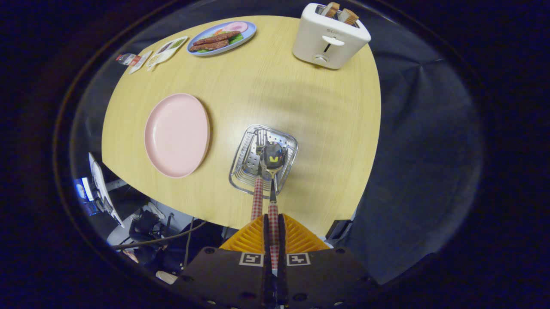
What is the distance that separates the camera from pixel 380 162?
719 millimetres

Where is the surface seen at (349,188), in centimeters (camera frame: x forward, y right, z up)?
(28.9, 16.7, -8.2)

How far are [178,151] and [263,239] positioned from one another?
0.296m

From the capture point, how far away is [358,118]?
274 millimetres

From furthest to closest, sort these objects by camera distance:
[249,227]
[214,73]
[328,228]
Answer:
[328,228], [214,73], [249,227]

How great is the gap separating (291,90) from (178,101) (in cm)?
26.8

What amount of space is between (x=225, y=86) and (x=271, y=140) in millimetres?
179

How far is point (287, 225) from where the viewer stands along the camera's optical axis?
0.115 m

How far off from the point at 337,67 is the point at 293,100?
0.150 metres

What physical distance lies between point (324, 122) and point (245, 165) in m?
0.193

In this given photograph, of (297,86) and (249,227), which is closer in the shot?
(249,227)

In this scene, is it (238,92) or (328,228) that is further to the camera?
(328,228)

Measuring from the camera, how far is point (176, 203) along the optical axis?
279 millimetres

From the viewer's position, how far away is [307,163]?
0.278 m

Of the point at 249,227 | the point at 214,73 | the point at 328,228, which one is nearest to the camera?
the point at 249,227

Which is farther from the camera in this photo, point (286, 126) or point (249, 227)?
point (286, 126)

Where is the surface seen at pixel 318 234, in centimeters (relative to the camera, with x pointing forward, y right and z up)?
(30.3, 10.6, -23.4)

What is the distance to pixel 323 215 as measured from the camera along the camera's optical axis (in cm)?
29.4

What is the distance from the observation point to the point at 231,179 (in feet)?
0.911

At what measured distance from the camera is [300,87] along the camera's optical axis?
0.858ft

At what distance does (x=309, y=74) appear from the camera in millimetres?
256

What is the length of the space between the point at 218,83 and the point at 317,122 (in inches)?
9.65

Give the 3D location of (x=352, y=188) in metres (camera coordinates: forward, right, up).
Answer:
(0.290, 0.175, -0.084)
